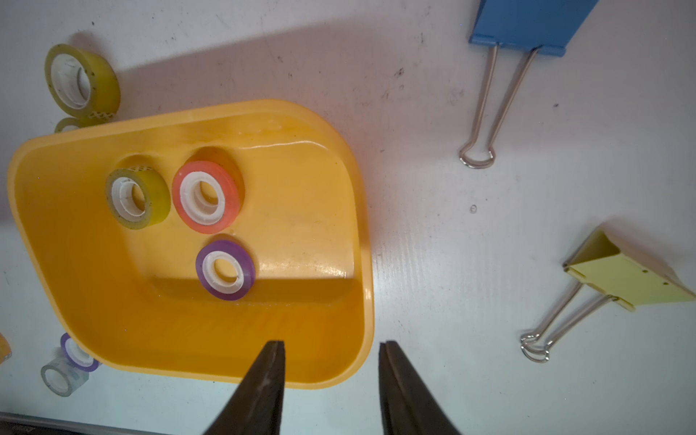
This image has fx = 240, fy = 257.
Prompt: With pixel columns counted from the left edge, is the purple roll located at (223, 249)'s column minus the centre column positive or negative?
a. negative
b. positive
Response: a

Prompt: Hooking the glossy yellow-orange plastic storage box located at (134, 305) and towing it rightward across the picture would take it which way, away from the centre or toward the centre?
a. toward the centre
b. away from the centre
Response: a

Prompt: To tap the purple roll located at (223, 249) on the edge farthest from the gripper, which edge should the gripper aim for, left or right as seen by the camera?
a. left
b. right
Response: a

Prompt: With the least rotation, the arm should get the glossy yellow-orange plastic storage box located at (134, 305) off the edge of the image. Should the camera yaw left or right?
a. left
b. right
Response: b

